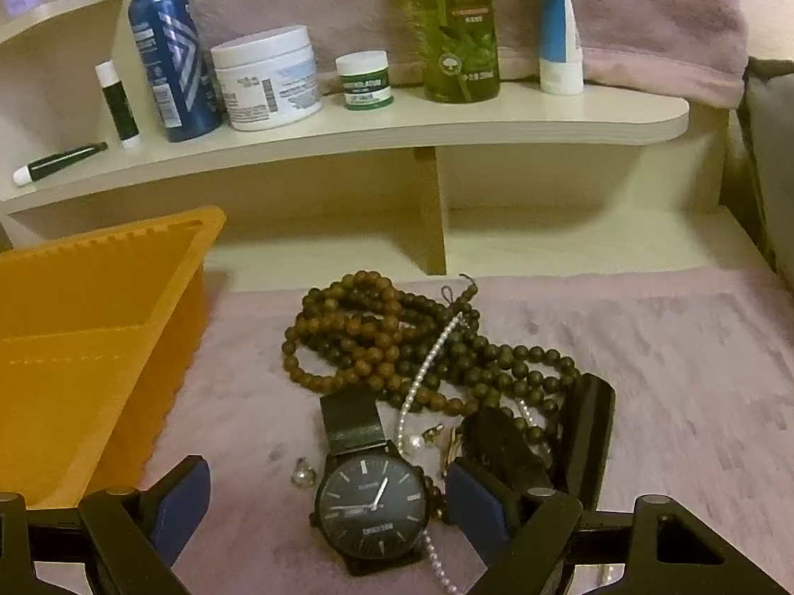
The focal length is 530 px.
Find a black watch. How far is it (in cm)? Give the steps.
Position in the image: (369, 509)
Edges: (323, 477), (424, 486)
Apparent size = √((424 - 323)² + (486 - 477)²) = 101 px
Physical size ≈ 3.8 cm
Depth = focal length · physical size / apparent size = 530 · 3.8 / 101 = 19.9 cm
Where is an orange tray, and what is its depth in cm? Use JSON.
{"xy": [36, 375], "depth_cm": 32.7}
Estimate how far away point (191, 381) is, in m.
0.289
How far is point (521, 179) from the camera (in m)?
0.360
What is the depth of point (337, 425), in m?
0.210
